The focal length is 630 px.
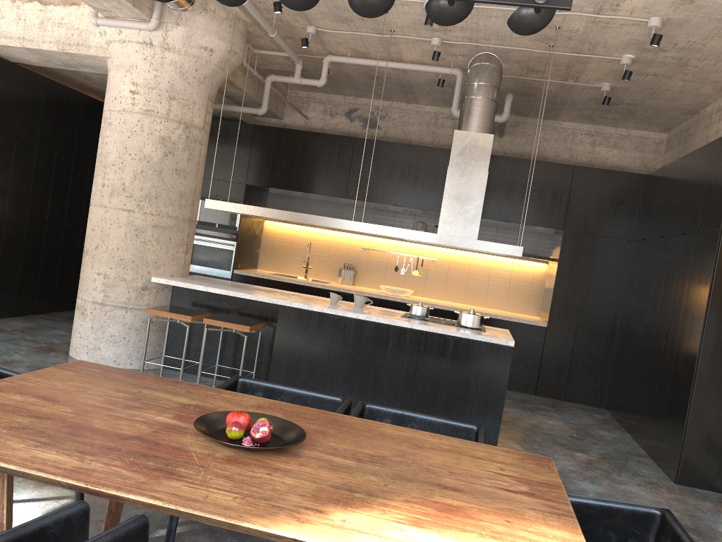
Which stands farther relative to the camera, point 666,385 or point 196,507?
point 666,385

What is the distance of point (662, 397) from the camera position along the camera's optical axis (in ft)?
19.5

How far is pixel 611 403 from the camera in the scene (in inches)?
306

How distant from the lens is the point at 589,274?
8.01 meters

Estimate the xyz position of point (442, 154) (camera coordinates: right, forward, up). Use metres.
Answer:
(1.08, 8.33, 1.55)

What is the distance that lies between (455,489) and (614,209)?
6.56 m

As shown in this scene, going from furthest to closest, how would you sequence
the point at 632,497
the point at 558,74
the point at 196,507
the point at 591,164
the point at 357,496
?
the point at 591,164 → the point at 558,74 → the point at 632,497 → the point at 357,496 → the point at 196,507

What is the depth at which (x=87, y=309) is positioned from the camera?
622cm

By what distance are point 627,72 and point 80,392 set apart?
561 cm

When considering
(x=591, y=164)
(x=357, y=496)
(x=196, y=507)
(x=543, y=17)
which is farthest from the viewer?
(x=591, y=164)

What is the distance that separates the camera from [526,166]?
813 cm

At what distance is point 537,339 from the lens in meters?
8.13

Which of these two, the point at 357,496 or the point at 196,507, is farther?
the point at 357,496

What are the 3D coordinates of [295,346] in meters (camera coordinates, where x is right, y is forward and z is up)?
(-0.61, 5.86, -0.71)

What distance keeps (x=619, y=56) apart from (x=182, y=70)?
428 centimetres

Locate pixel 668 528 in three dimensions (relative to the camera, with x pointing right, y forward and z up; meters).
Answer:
(1.16, 2.36, -0.97)

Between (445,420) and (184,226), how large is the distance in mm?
4070

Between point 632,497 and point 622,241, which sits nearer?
point 632,497

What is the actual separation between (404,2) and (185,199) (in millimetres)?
2867

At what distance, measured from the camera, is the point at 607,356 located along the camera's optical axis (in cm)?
798

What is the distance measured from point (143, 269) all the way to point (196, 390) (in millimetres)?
3499

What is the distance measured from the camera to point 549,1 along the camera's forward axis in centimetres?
218

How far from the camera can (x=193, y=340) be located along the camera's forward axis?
640 centimetres
